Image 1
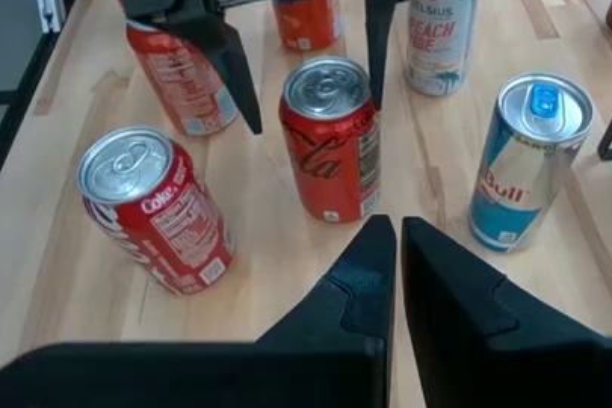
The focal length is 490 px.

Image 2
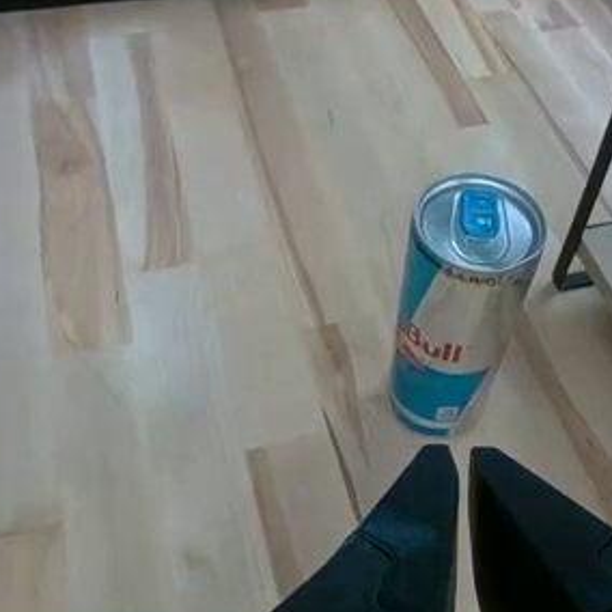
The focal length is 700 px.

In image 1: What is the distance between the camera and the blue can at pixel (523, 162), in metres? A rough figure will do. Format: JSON {"estimate_m": 0.27}
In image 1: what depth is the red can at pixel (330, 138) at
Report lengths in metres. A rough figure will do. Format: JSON {"estimate_m": 0.30}
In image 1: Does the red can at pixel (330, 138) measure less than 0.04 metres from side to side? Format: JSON {"estimate": false}
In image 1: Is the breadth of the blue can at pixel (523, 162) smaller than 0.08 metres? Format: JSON {"estimate": true}
